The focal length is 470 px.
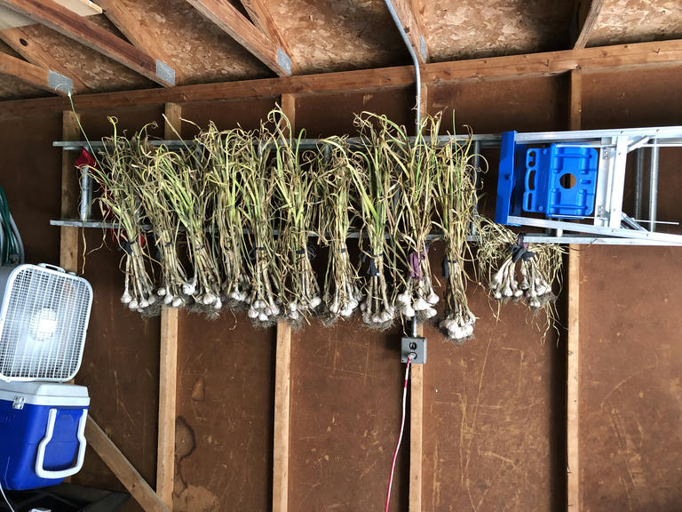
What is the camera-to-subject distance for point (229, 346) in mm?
2275

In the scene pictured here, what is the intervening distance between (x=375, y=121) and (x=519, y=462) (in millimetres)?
1607

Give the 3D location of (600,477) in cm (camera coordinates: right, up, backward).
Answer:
(105, -90, -189)

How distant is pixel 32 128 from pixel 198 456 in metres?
1.99

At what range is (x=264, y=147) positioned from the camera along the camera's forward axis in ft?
6.01

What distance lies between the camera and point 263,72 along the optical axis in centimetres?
228

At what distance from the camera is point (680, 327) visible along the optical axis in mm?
1827

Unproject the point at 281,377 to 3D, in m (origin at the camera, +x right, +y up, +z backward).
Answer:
(-0.28, -0.56, -2.16)

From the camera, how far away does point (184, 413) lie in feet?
7.64

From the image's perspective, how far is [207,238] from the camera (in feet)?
6.64

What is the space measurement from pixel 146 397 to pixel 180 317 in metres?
0.45

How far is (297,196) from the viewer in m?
1.77

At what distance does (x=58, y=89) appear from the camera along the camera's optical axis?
2.43 metres

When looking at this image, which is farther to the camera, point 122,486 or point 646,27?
point 122,486

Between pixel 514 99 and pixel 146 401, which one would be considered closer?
pixel 514 99

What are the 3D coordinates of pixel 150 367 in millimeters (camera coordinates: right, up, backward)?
(-964, -564, -2367)

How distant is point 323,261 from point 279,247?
0.32m

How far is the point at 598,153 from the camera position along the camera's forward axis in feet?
5.13

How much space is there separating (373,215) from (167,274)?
0.93 metres

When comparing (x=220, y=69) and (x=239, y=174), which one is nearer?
(x=239, y=174)

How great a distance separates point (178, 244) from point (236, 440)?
3.22ft
